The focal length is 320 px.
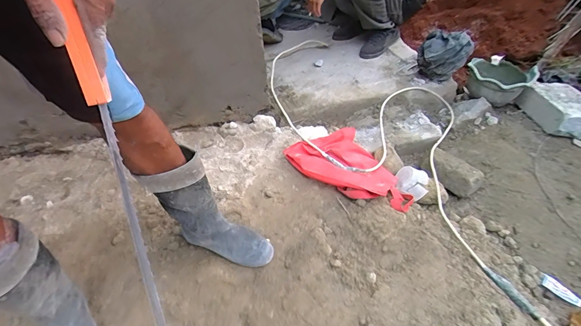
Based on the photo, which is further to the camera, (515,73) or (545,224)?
(515,73)

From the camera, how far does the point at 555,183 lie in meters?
1.046

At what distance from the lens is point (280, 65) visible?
1.712 meters

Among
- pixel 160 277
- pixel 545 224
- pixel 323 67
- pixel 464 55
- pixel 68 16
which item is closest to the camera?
pixel 68 16

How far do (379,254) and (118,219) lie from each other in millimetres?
740

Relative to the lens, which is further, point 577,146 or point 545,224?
point 577,146

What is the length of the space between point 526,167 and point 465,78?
1.746 ft

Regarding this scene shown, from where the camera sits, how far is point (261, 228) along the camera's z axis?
916mm

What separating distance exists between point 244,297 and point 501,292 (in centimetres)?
62.4

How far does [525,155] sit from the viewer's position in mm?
1137

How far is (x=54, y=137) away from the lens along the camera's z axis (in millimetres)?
1068

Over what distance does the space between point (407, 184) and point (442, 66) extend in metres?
0.561

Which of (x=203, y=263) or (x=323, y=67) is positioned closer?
(x=203, y=263)

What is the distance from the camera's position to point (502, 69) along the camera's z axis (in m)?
1.377

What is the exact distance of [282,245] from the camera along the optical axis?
34.83 inches

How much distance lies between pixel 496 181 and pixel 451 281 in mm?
448

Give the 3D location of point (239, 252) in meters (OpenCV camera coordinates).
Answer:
(-0.125, 0.222, 0.800)

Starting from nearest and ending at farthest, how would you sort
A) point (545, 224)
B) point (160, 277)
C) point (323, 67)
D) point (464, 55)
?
point (160, 277) → point (545, 224) → point (464, 55) → point (323, 67)

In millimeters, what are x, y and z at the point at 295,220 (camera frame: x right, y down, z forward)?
(16, 170, 958)

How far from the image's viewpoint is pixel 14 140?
102.9cm

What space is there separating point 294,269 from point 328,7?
163.8cm

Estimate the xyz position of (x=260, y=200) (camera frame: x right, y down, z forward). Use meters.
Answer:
(-0.093, 0.116, 0.999)

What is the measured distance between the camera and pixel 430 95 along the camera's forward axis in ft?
4.466
